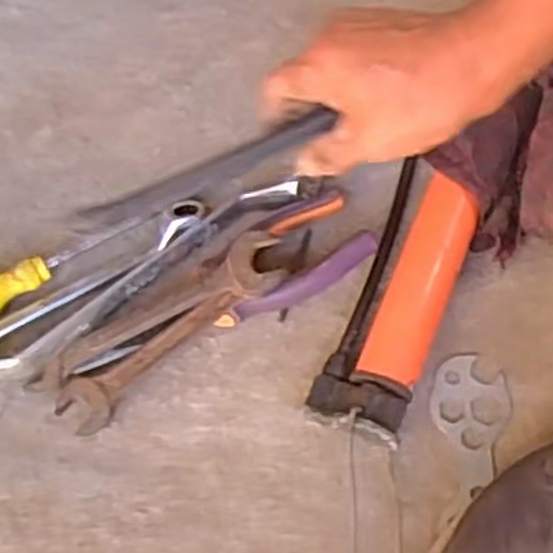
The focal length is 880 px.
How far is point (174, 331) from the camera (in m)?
0.484
